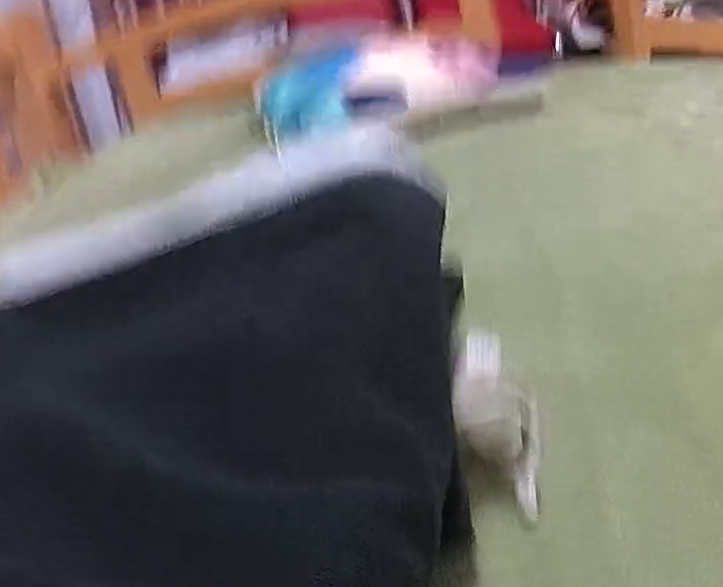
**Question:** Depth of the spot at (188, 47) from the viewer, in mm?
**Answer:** about 2081mm

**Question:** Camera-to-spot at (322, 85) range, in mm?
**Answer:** about 691mm

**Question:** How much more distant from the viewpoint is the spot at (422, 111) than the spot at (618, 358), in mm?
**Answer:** about 450mm

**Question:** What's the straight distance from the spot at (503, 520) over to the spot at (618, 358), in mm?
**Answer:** about 102mm

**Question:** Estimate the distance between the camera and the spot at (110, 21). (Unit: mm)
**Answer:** about 2369mm

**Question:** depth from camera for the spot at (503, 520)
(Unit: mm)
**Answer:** about 176mm

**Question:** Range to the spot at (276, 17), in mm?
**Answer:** about 2158mm

